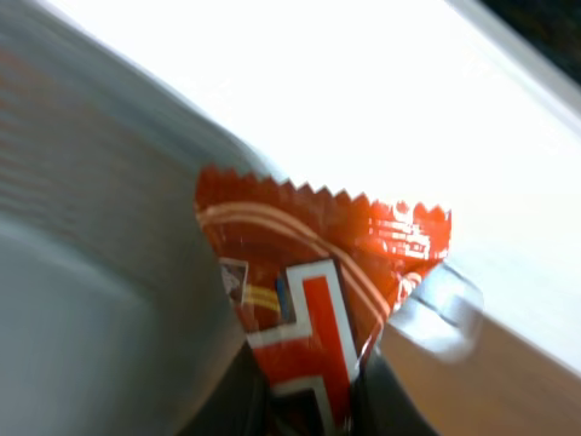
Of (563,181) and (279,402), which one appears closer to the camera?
(279,402)

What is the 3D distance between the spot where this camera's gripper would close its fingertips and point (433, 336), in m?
0.601

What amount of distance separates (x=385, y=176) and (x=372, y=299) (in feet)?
1.696

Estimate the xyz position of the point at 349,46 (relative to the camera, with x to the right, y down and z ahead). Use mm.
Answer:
(70, -204, 465)

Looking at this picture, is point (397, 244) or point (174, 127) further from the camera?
point (174, 127)

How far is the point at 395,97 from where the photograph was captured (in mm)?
488

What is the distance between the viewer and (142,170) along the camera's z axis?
13.26 inches

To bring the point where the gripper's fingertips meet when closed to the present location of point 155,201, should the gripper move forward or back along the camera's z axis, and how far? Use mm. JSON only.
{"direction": "forward", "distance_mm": 260}

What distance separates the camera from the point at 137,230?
0.386 m

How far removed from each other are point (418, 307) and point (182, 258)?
408 mm

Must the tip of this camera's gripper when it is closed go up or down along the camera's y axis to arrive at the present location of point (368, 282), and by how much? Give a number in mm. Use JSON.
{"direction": "up", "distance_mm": 21}

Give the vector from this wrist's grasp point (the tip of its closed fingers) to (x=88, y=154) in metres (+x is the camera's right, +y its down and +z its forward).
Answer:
(-0.175, -0.088, 0.247)

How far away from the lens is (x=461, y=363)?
64.8cm

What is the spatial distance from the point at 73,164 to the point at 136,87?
11.0 centimetres

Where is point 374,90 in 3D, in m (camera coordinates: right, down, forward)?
(0.107, -0.161, 0.491)

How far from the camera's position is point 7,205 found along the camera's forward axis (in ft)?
1.324

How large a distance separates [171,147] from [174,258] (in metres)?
0.129

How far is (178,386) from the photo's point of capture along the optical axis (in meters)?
0.414

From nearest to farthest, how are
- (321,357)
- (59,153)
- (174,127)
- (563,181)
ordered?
1. (321,357)
2. (174,127)
3. (59,153)
4. (563,181)

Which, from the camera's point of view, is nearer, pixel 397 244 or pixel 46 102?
pixel 397 244

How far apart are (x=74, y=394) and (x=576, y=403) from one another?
0.859m

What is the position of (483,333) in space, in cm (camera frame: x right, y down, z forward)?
(35.9, 21.5, 70.9)

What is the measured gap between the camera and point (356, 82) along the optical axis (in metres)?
0.493

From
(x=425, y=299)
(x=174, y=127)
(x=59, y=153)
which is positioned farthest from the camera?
(x=425, y=299)

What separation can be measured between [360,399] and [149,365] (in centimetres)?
39.4

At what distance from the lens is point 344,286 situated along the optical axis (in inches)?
2.96

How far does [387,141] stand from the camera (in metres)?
0.531
